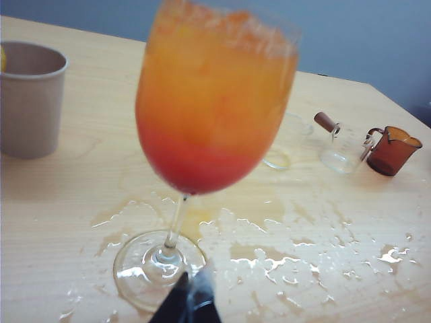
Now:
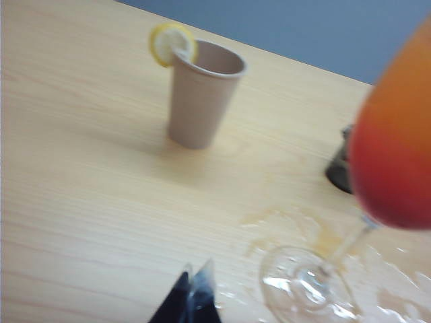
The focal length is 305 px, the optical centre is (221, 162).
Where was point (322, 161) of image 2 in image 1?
hidden
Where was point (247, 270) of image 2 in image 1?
[98, 268]
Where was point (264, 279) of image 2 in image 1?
[118, 272]
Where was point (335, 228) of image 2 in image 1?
[192, 201]
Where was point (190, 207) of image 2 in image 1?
[30, 223]
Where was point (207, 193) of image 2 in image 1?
[50, 203]
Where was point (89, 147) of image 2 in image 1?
out of view
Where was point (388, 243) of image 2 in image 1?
[241, 201]
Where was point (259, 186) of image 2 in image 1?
[113, 181]
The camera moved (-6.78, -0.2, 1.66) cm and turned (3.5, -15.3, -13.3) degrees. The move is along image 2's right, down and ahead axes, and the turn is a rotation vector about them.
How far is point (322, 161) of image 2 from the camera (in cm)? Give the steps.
Same point in image 1: hidden, so can't triangulate
Depth ~ 38.8 cm
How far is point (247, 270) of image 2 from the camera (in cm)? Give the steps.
Same point in image 1: (98, 268)
Lens distortion: small
Corrected for the turn = (98, 268) rotated by (-3.5, 15.3, 13.3) degrees = (162, 260)
Shift in x = 162 - 247 = -85 px
Pixels from centre = 162 - 221 = -59 px
Depth = (focal length * move right - pixels from centre * move ahead) / shift = (305 * (-6.78) - (-59) * 1.66) / (-85) = (-2067.9 - (-97.94)) / (-85) = -1969.96 / (-85) = 23.2 cm
